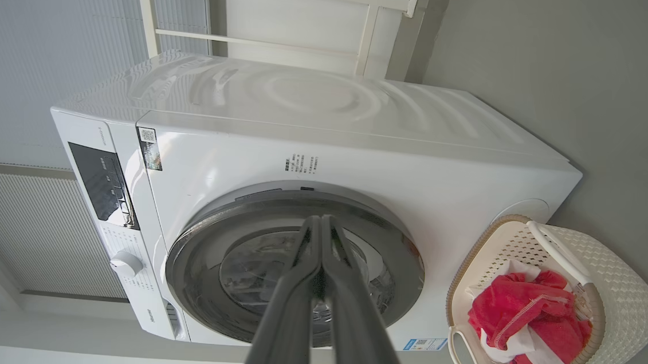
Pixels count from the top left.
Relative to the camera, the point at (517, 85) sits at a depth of 67.2 centimetres.
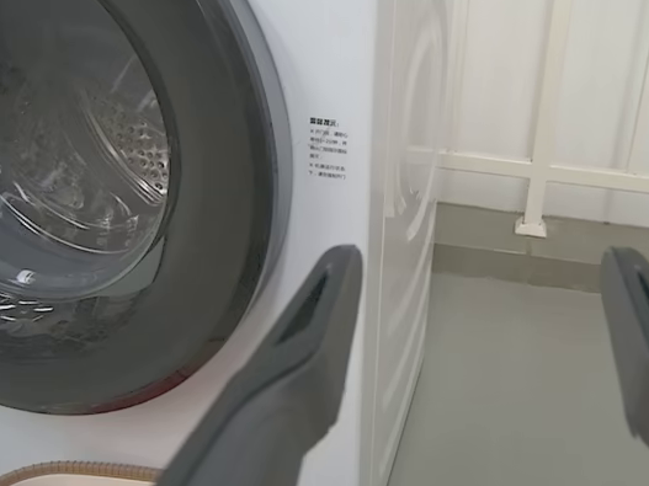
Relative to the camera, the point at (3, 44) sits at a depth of 57.7 centimetres.
